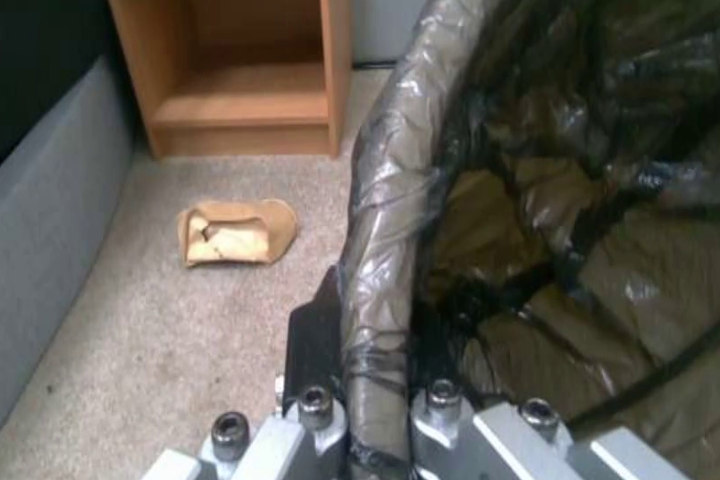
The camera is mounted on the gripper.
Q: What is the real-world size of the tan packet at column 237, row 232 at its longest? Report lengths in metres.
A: 0.20
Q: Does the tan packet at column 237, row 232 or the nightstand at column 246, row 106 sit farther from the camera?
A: nightstand
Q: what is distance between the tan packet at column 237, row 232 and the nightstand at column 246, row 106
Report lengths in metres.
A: 0.30
